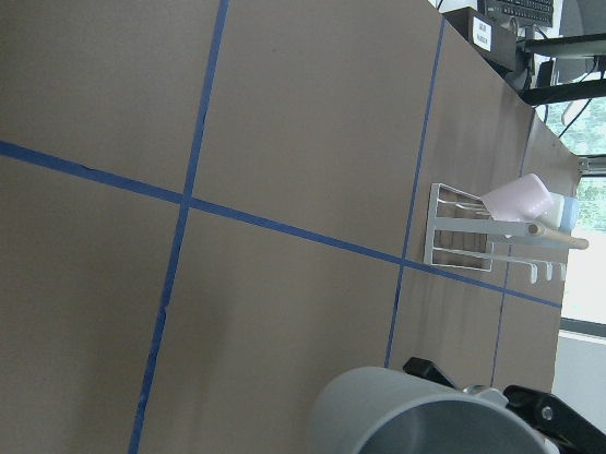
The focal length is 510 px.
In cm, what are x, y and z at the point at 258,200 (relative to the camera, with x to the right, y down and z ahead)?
(-4.9, -2.9, 55.1)

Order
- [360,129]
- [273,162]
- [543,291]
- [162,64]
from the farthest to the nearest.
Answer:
[543,291] > [360,129] > [273,162] > [162,64]

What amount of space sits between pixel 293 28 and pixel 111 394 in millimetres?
422

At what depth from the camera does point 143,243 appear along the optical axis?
0.456m

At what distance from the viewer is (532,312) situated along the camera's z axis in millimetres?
1180

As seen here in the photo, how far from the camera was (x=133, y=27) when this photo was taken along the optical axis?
17.27 inches

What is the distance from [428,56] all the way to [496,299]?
51.6 centimetres

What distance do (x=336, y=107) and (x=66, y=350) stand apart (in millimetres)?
410

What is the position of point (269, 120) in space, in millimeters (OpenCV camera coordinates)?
(-37, -117, 557)

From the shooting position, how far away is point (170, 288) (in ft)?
1.569

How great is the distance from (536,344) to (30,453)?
1.127 meters

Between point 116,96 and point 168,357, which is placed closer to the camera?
point 116,96

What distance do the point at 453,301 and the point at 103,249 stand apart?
0.645 m

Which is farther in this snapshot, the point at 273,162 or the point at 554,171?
the point at 554,171

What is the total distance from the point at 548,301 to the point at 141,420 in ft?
3.612

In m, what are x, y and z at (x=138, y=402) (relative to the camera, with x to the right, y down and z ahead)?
(-0.149, 0.159, 0.460)

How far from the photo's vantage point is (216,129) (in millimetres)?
507

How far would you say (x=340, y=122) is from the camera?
64.3cm

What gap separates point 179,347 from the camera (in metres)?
0.488

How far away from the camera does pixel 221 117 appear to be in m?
0.509

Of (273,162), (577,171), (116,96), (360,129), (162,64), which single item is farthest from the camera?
(577,171)

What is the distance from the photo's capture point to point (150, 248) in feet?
1.512

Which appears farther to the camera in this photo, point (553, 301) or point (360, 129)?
point (553, 301)
